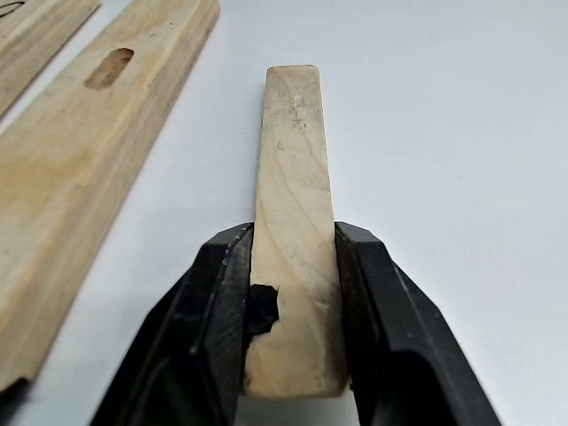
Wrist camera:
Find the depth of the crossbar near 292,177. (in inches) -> 4.2in
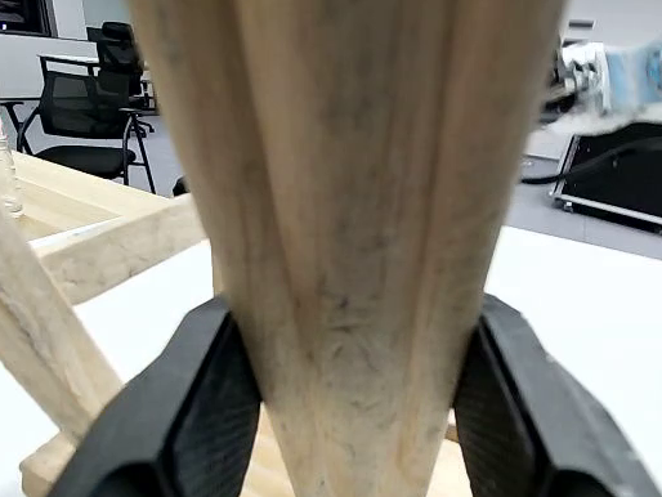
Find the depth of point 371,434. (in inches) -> 3.3in
